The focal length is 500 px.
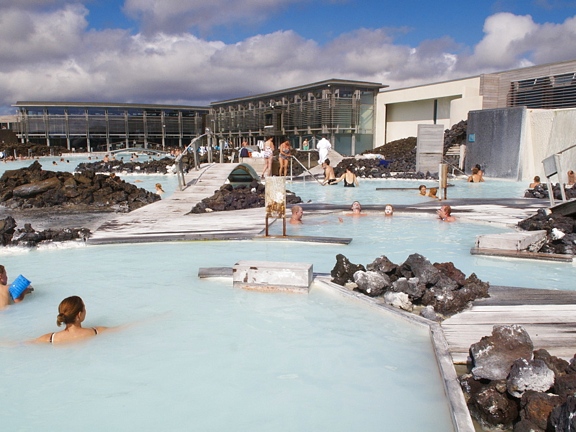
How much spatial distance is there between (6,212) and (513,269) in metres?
11.4

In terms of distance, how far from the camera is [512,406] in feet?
9.27

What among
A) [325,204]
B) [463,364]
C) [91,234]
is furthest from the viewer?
[325,204]

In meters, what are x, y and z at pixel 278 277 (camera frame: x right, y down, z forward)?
(-0.10, 0.64, 5.19)

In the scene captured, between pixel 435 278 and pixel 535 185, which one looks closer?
pixel 435 278

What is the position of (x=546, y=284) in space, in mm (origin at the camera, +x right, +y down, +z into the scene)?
(2867, 763, 5536)

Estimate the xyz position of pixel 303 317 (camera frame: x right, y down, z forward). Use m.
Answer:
(0.14, 0.94, 4.56)

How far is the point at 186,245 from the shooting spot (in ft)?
24.3

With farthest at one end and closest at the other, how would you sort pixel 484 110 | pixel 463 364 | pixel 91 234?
1. pixel 484 110
2. pixel 91 234
3. pixel 463 364

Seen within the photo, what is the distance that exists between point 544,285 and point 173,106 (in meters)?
50.7

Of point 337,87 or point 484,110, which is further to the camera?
point 337,87

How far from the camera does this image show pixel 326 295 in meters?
5.07

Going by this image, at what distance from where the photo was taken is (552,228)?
7.00 metres

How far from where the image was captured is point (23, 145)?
43088 millimetres

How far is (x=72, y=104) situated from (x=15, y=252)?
148 feet

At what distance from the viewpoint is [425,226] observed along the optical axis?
919 cm

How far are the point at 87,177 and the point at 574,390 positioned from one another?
13.9 m

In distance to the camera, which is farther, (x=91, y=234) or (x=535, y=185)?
(x=535, y=185)

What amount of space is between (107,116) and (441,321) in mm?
49912

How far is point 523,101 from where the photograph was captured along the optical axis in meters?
23.6

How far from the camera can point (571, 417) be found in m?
2.36

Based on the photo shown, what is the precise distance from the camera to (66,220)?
1039 cm

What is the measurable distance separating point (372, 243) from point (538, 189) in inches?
296
